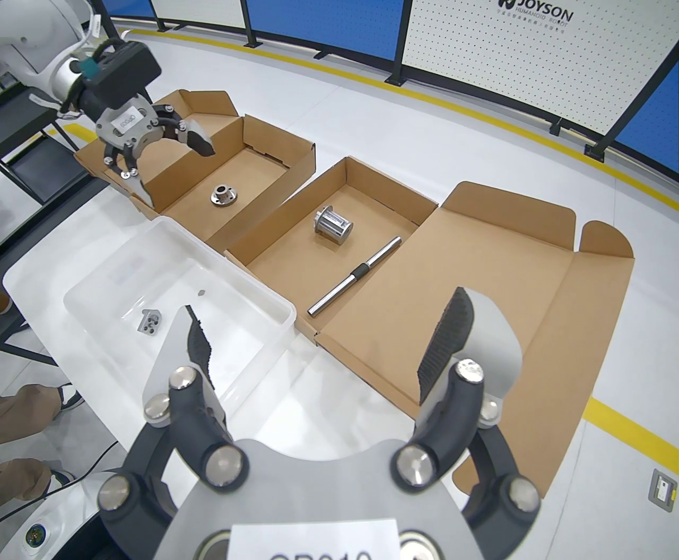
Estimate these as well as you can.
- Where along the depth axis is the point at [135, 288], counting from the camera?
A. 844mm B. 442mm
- B. 442mm
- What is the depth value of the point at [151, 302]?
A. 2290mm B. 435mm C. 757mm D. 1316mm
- B. 435mm
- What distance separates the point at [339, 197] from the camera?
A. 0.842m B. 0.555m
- B. 0.555m
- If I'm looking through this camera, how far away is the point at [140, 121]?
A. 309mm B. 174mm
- A. 309mm
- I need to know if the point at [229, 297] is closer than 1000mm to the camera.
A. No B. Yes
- B. Yes
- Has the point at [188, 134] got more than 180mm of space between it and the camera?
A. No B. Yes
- B. Yes
